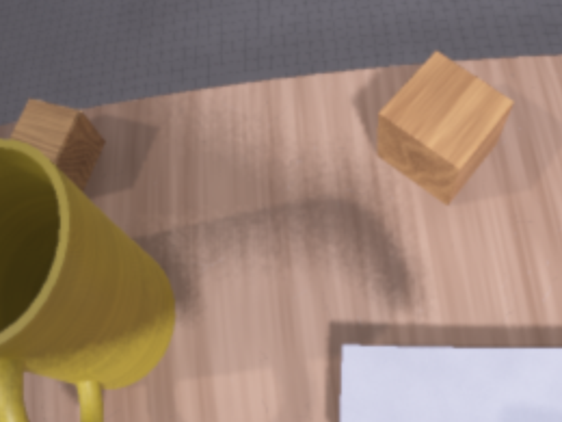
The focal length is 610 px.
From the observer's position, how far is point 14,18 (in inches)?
58.53

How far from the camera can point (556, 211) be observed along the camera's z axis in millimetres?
261

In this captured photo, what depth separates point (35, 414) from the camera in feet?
0.854

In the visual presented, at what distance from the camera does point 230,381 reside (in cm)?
25.4

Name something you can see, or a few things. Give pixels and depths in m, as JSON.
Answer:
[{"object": "block", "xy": [480, 397], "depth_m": 0.217}, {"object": "cube", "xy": [442, 126], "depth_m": 0.239}]

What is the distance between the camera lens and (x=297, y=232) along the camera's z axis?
0.274 meters

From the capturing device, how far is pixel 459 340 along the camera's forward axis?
9.71 inches

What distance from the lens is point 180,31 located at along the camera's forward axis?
138.1cm
